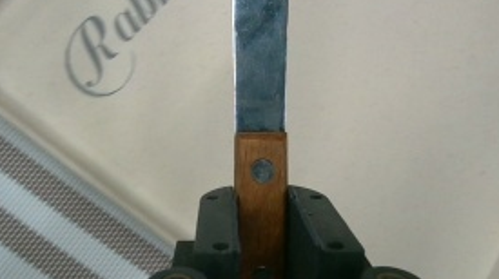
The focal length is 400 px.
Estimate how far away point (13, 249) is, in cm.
15.7
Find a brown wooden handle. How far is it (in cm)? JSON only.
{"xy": [262, 247], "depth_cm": 9.2}
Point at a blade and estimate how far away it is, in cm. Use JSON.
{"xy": [262, 57], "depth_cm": 8.8}
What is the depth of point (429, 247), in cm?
18.8
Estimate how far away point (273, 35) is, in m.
0.088
